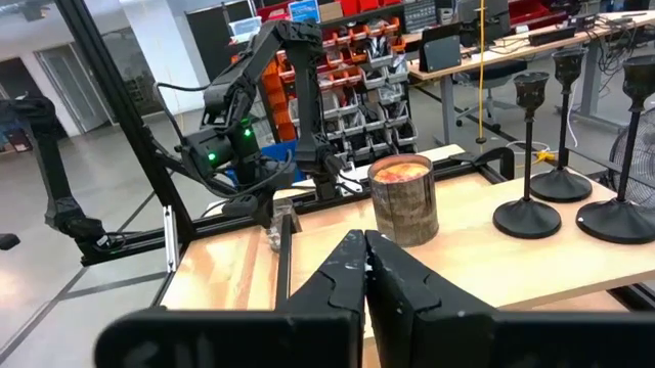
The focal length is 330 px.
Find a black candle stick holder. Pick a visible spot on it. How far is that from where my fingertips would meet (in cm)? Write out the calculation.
Where the fingertips would meet: pixel (361, 243), depth ≈ 10.9 cm
Black candle stick holder: pixel (558, 185), depth ≈ 41.1 cm
Ahead = object depth − fingertip depth = 41.1 − 10.9 = 30.2 cm
Right of the fingertips ≈ 27.4 cm
Down from the fingertips ≈ -2.0 cm
Distance = √(ahead² + right² + down²) = √(30.2² + 27.4² + (-2.0)²) = 40.8 cm
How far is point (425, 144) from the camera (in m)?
2.99
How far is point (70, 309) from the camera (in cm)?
205.4
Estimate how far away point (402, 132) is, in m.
2.53
